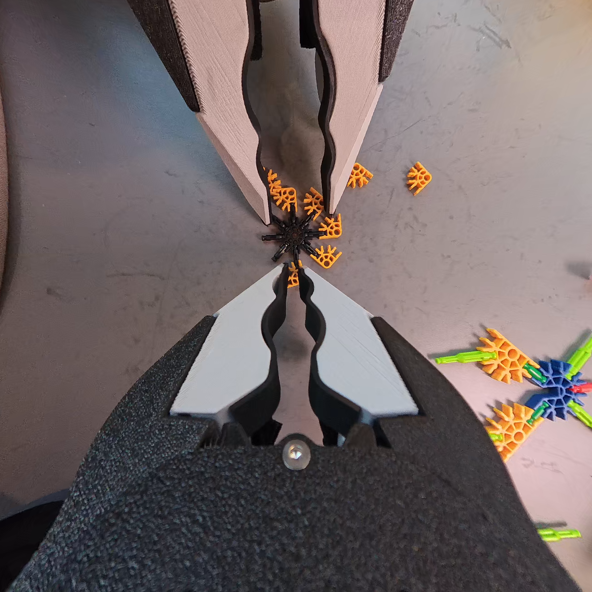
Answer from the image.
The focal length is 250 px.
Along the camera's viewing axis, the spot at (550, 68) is 16.0cm out.
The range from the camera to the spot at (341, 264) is 16.0cm.
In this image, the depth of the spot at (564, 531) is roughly 16.1cm.
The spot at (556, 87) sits 16.0cm from the camera.
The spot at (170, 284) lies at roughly 15.9cm from the camera.
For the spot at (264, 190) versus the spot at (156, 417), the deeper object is the spot at (264, 190).
